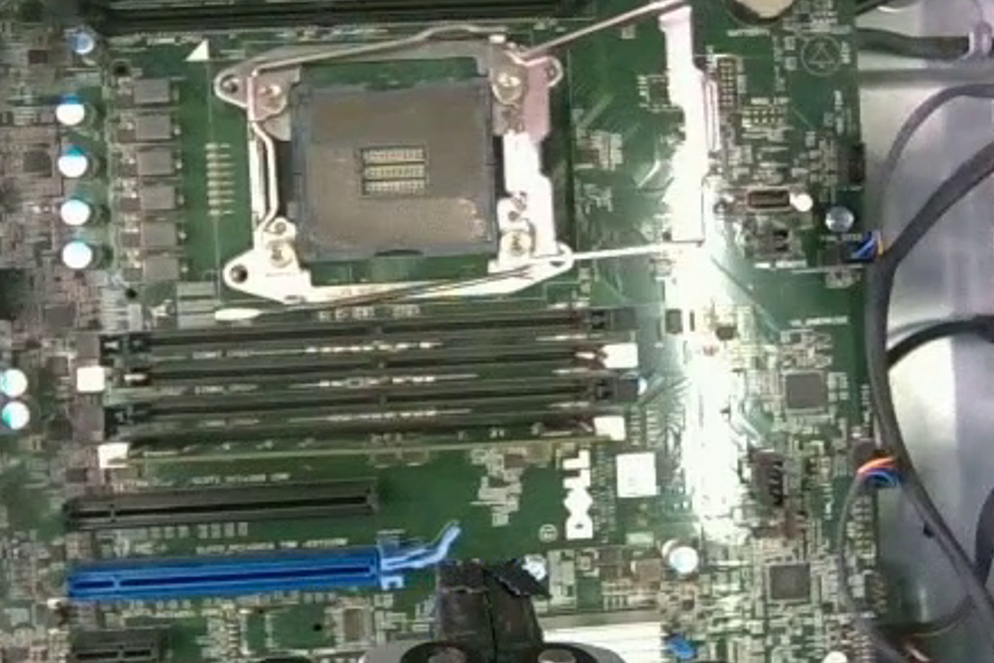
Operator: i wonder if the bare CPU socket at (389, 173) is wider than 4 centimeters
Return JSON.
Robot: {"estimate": true}
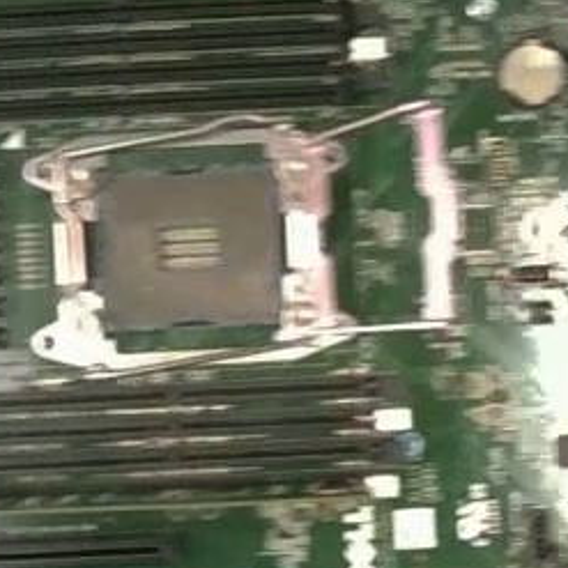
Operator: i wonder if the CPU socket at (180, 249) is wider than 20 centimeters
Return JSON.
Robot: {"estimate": false}
